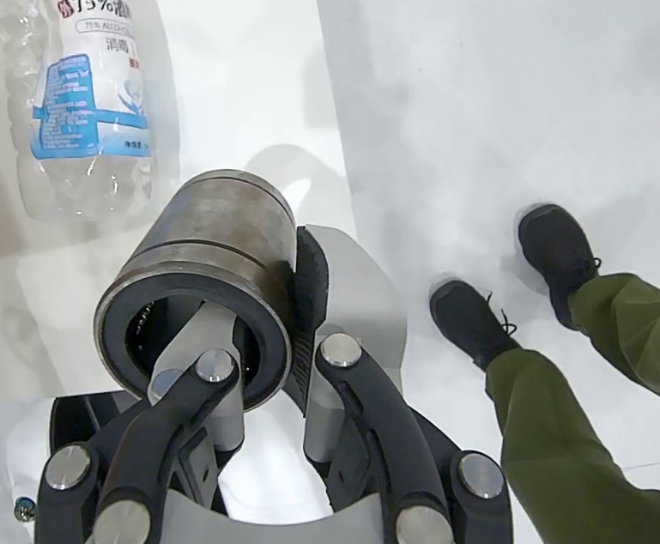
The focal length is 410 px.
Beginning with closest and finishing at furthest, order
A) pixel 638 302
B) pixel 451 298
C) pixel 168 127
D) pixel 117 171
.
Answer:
pixel 117 171 → pixel 168 127 → pixel 638 302 → pixel 451 298

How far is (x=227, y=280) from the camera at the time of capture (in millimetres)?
99

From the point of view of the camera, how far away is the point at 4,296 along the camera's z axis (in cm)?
26.6

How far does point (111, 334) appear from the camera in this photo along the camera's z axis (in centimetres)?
10.5

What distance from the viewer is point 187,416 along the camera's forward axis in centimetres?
7.4

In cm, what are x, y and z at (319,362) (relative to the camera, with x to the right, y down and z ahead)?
(-0.3, 1.9, 8.4)

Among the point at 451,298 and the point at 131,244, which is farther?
the point at 451,298

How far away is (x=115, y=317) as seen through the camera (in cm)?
10.3

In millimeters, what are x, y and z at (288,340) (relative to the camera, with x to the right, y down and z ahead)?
(-12, 18, 106)

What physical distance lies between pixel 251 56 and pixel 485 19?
28.69 inches

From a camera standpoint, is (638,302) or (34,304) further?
(638,302)

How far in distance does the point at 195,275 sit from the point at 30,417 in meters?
1.27

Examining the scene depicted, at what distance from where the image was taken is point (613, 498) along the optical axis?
0.47 m

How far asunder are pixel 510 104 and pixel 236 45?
2.397 ft

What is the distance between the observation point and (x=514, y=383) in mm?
718

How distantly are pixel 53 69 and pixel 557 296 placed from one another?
2.897ft

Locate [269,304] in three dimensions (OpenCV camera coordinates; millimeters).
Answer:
(-17, 9, 104)

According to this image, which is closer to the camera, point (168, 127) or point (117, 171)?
point (117, 171)

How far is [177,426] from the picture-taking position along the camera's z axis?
0.235ft

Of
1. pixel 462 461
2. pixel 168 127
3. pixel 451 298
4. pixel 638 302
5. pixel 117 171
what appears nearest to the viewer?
pixel 462 461

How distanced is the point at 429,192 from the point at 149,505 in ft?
2.72

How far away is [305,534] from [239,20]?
23.1cm

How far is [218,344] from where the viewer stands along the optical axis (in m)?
0.09
